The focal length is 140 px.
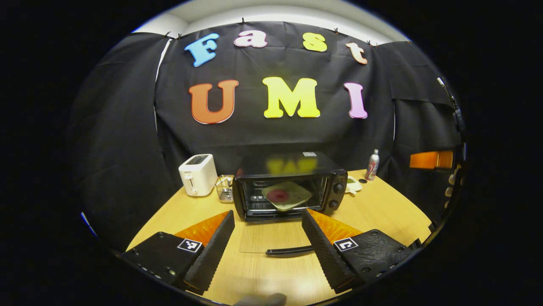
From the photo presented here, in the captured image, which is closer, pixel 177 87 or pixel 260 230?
pixel 260 230

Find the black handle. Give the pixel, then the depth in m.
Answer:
(290, 251), 0.256 m

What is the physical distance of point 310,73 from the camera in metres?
0.665

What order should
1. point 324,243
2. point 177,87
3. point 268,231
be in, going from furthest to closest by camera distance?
point 177,87, point 268,231, point 324,243

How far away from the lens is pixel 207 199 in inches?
19.04

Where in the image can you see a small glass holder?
(224, 188)

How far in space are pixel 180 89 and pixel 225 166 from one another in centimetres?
62.8

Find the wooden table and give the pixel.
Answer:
(382, 208)

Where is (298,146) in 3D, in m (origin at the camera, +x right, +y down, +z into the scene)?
(0.156, -0.059, 0.739)

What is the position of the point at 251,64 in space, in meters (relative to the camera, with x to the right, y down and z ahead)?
(-0.113, -0.616, 0.623)

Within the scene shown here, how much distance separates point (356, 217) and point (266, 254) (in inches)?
12.44

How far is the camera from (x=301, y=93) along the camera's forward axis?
68.7 cm

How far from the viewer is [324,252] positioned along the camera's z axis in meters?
0.069

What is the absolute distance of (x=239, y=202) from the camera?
1.189 ft

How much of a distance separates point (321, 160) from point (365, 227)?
30.4cm

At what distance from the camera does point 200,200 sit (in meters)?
0.476

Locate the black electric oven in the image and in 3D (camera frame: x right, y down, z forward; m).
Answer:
(292, 187), at (0.081, 0.126, 0.470)

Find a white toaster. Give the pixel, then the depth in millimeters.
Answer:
[197,174], 469 millimeters

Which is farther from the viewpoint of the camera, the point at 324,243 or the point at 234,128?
the point at 234,128

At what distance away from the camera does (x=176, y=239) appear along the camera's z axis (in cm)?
6.1

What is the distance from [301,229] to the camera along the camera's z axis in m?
0.341

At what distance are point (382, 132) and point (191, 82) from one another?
1353mm
